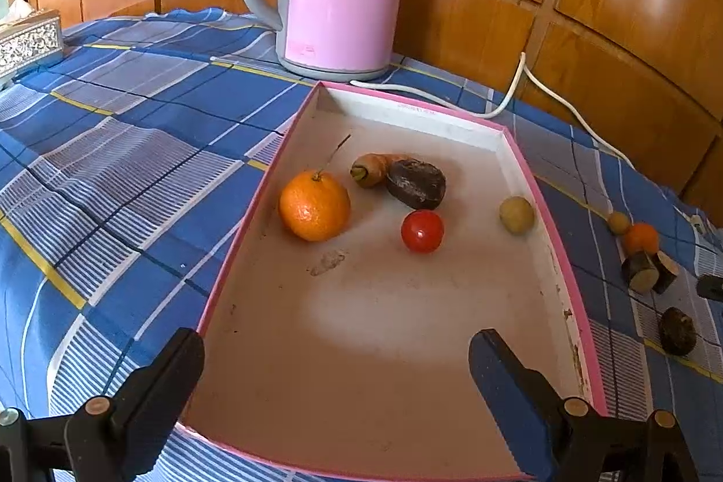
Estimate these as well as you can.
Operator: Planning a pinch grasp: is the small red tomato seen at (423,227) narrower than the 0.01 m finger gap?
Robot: No.
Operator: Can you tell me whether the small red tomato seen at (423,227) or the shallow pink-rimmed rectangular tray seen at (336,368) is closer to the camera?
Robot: The shallow pink-rimmed rectangular tray sits closer.
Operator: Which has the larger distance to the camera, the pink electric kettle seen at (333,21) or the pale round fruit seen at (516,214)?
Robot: The pink electric kettle is deeper.
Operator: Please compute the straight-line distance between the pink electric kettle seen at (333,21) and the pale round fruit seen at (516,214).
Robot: ~0.266 m
